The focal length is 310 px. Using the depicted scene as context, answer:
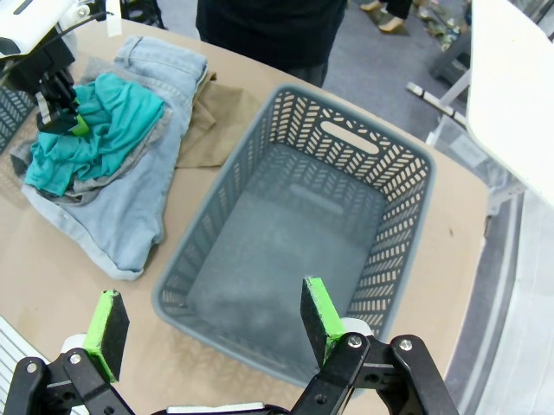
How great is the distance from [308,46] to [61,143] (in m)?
0.458

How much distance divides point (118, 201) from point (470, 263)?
500mm

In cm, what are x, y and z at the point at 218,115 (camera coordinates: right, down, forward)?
(-8.9, -14.4, 44.3)

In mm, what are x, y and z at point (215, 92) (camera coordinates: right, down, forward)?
(-96, -183, 446)

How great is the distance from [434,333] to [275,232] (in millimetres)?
263

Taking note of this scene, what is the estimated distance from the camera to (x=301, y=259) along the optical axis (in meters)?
0.408

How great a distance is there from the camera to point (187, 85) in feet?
1.284

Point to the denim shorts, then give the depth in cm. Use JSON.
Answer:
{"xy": [143, 217], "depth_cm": 38.2}

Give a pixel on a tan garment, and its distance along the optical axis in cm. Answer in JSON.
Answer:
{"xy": [217, 117], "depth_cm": 44.3}

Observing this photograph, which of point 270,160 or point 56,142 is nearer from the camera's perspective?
point 56,142

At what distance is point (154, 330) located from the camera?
382 millimetres

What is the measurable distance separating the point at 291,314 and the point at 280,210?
14.1 cm

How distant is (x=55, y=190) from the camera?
33.7cm

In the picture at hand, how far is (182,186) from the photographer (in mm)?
432

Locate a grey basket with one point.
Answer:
(394, 234)

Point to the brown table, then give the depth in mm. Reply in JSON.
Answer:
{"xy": [52, 286], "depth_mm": 371}

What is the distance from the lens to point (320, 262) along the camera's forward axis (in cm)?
40.6

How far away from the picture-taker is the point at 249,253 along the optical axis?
16.28 inches

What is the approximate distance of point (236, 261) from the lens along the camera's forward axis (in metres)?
0.408
